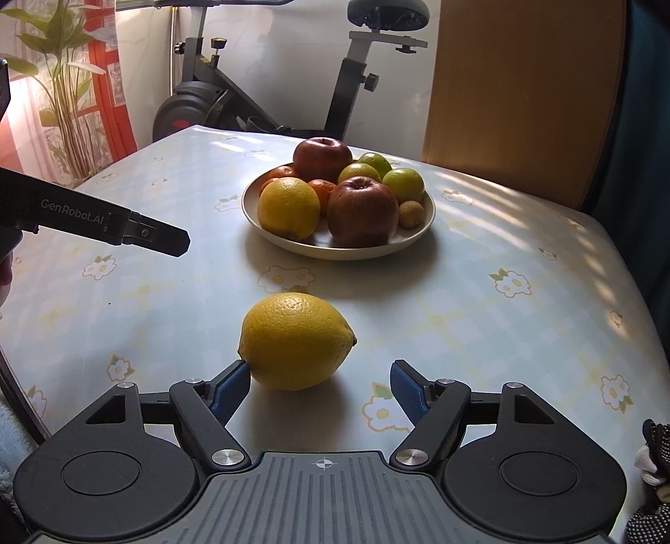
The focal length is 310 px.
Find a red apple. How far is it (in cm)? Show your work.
Location: (361, 206)
Opposite edges: (327, 211), (398, 211)
Apparent size = 398 - 327 = 71 px
Real size ≈ 6.0 cm
Depth = focal length * real size / apparent size = 310 * 6.0 / 71 = 26.2 cm
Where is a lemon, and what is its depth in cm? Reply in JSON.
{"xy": [294, 339], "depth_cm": 14.0}
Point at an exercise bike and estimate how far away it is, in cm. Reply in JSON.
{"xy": [208, 98], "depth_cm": 87.4}
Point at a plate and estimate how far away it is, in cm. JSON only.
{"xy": [308, 248], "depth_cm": 24.5}
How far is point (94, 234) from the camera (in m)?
0.120
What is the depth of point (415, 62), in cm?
81.4
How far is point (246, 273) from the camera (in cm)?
26.2
